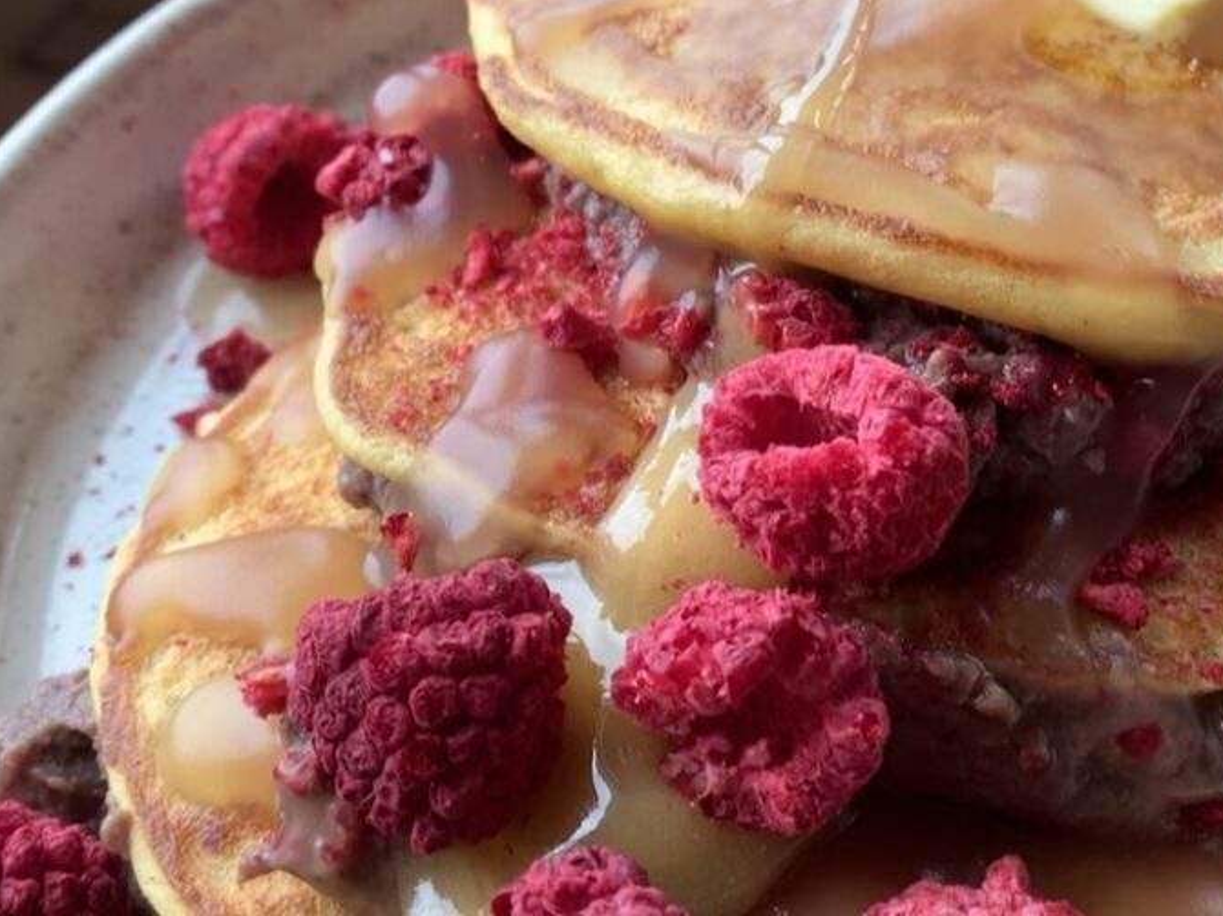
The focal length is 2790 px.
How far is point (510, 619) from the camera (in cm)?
20.8
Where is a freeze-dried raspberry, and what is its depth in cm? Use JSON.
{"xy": [431, 701], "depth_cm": 20.5}
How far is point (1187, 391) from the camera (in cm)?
21.8
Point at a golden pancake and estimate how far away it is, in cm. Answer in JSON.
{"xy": [1035, 101], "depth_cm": 22.7}
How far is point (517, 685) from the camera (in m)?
0.207
